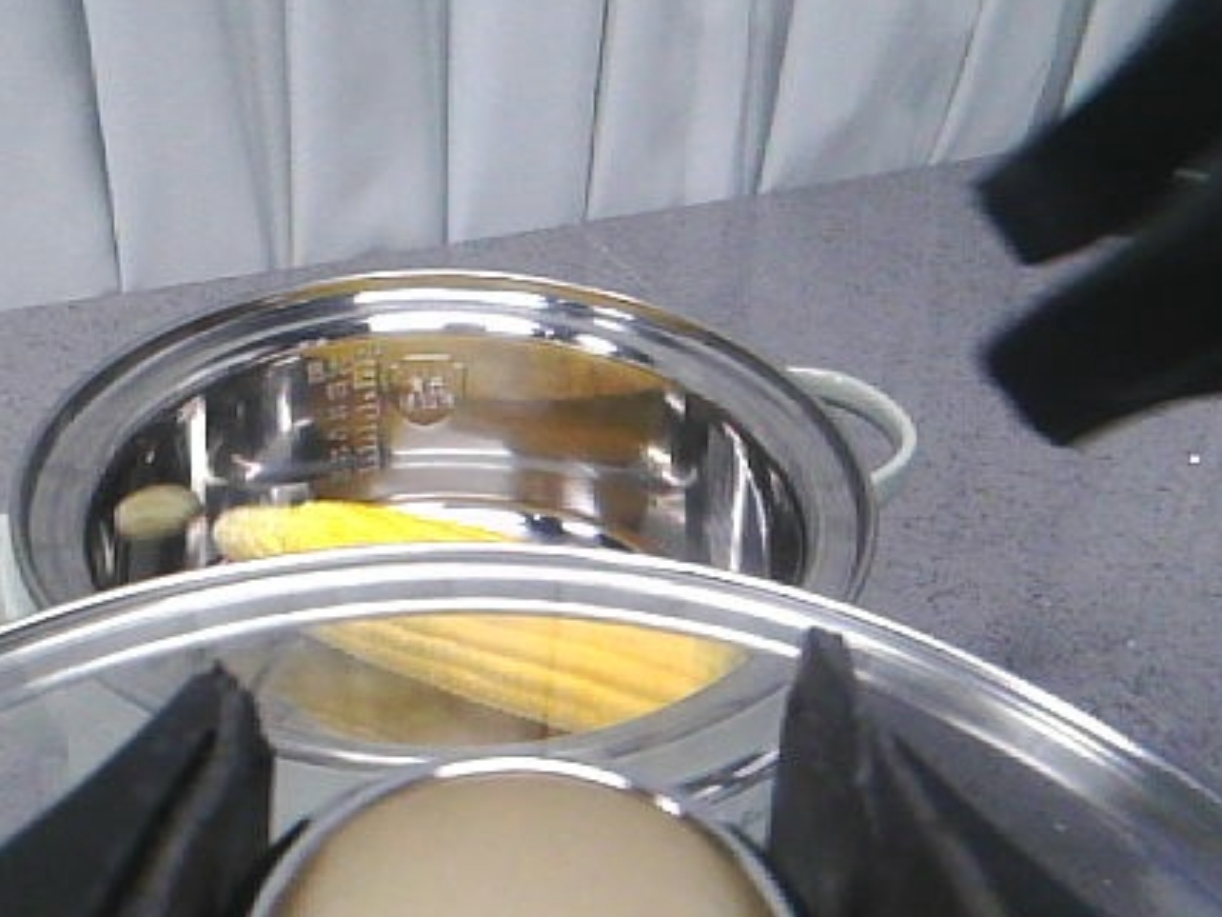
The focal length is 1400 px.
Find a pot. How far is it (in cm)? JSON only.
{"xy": [532, 409], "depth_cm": 49.4}
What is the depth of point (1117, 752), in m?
0.168
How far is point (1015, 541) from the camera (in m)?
0.608
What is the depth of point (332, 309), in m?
0.481
